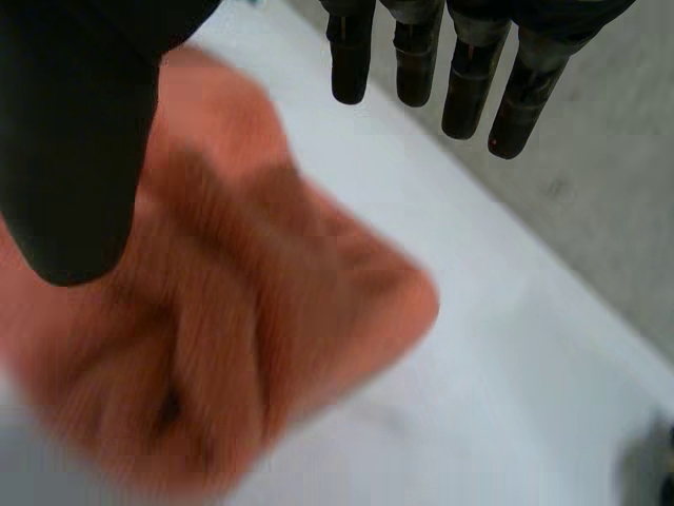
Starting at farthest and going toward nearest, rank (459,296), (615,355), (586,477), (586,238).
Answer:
(586,238) > (615,355) > (459,296) > (586,477)

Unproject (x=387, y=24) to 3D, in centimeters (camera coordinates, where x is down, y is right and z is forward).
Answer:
(-36.5, 8.7, 67.0)

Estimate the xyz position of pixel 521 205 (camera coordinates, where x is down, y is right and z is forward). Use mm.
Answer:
(-67, 282, 619)

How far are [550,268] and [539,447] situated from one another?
13.45 inches

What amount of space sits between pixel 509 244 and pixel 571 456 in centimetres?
28.6

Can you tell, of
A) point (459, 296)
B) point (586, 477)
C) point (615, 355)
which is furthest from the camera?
point (615, 355)

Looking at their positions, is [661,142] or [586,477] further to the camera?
[661,142]

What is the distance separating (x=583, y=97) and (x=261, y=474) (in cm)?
60.5

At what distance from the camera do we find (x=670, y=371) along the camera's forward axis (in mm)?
538

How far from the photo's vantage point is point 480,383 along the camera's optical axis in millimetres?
270

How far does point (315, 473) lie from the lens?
0.166 meters

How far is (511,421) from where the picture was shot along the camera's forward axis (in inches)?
10.27

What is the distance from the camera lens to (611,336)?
49.4 cm

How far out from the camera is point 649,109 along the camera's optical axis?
514 millimetres

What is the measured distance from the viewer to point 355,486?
172mm

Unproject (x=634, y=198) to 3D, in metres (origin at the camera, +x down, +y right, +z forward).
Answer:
(-0.067, 0.397, 0.542)

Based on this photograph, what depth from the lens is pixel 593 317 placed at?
503 mm

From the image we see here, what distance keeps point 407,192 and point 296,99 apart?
14.9 cm

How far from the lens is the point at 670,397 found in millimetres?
463

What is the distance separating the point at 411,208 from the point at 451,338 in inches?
6.10

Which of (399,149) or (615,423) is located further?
(399,149)

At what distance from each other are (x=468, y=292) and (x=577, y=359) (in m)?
0.136
